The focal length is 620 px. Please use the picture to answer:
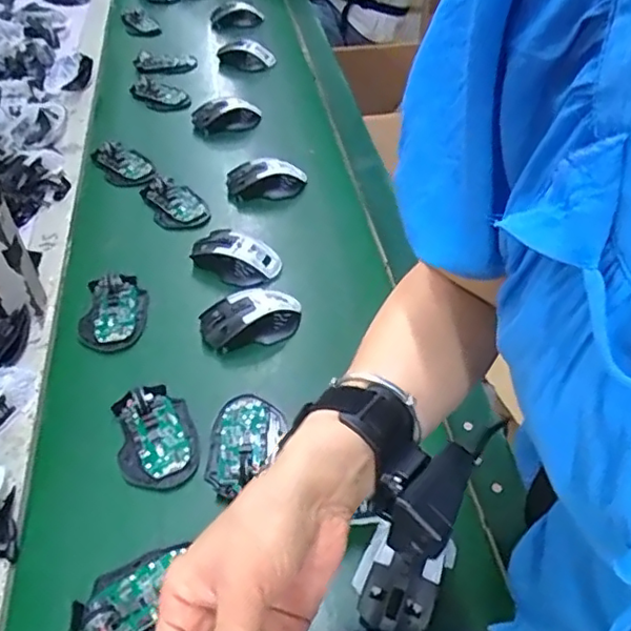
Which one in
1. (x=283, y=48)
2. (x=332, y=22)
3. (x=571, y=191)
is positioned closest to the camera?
(x=571, y=191)

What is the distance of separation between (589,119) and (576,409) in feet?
0.357

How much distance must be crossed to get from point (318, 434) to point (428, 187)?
0.457 ft

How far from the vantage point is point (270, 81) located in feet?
3.978

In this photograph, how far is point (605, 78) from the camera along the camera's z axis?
7.99 inches

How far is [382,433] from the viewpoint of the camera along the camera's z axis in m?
0.331

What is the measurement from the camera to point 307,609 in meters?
0.308

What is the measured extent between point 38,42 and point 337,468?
47.94 inches

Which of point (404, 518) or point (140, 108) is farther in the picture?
point (140, 108)

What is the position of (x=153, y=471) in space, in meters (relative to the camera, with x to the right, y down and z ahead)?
(-0.151, 0.145, 0.573)

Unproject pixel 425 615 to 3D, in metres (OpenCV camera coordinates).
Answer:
(0.083, 0.227, 0.468)

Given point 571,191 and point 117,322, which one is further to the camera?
point 117,322

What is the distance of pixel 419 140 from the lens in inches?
12.00

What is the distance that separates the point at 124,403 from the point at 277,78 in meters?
0.844

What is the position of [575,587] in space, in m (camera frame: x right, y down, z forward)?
(0.168, 0.176, 0.399)

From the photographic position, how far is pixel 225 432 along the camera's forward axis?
60.1cm

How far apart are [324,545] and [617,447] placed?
0.477 ft

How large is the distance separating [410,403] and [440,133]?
0.148m

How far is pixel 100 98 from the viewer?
3.723 ft

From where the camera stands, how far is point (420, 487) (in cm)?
33.1

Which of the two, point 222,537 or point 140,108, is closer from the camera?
point 222,537

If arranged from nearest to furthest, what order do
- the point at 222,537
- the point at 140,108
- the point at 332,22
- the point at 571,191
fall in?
the point at 571,191 → the point at 222,537 → the point at 140,108 → the point at 332,22

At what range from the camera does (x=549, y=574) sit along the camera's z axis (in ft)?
1.409
